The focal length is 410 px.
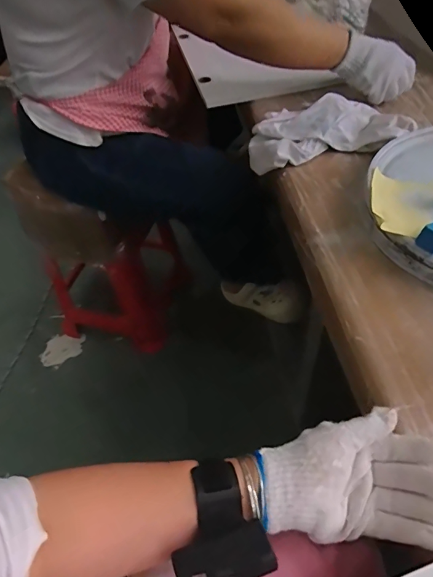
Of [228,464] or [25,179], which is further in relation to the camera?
[25,179]

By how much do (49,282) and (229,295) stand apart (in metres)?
0.723

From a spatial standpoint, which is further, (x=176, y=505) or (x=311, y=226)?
(x=311, y=226)

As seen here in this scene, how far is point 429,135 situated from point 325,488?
51.0 cm

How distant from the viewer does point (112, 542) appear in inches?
11.84

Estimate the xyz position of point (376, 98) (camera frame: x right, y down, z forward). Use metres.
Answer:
(0.265, -0.315, 0.687)

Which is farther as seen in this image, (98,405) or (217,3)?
(98,405)

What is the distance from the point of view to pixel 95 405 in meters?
1.370

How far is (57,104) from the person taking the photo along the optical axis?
2.442ft

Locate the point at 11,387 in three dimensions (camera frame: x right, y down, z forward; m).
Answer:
(-0.657, 0.318, 1.324)

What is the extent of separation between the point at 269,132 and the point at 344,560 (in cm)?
56.1

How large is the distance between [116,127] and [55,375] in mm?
865

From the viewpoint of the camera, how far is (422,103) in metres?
0.715

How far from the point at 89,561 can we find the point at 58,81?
0.750 meters

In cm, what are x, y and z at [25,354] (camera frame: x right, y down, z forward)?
(-62.7, 21.5, 135.8)

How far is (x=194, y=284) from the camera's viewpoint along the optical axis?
1359 mm

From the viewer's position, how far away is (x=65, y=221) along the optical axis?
99.1 cm

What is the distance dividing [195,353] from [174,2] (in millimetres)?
1014

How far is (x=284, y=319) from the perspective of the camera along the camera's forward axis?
1.060 m

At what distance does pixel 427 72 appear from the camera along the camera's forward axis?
0.752 m

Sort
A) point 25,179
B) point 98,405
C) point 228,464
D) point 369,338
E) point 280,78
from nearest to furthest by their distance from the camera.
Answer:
1. point 228,464
2. point 369,338
3. point 280,78
4. point 25,179
5. point 98,405

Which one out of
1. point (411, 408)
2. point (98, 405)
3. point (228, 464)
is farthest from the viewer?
point (98, 405)

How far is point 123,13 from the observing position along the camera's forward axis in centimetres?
65.4
